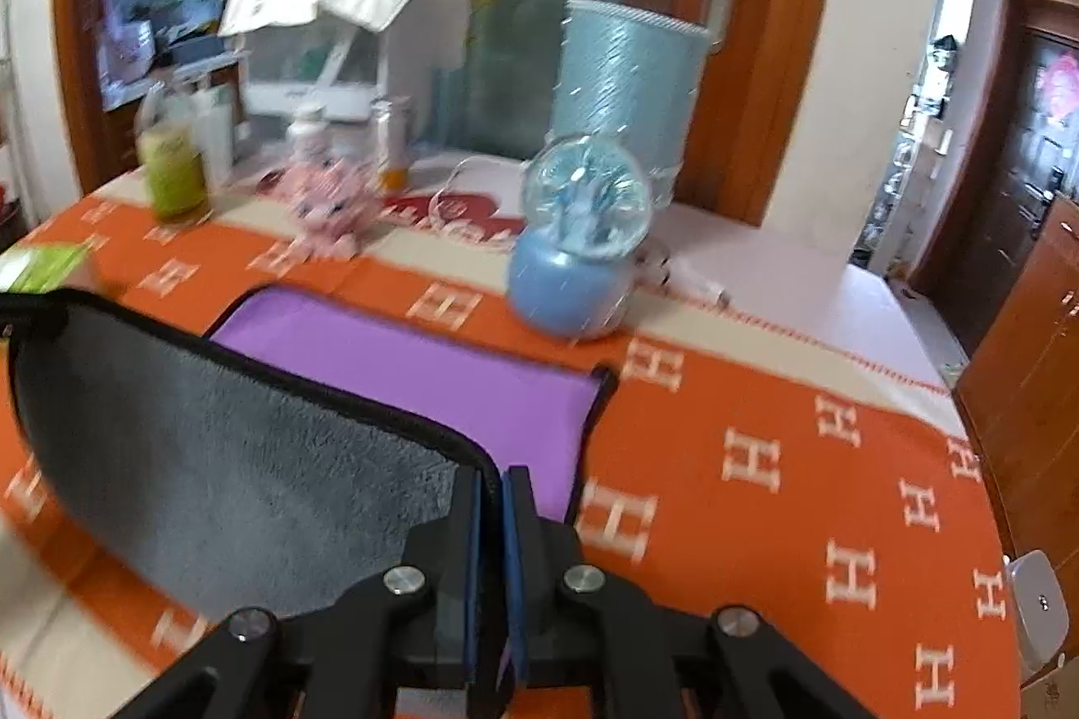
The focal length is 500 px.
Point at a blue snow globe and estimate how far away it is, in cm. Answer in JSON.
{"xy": [589, 205], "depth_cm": 34.1}
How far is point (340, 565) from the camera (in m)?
0.137
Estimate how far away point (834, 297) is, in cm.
50.3
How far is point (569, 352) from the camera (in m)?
0.379
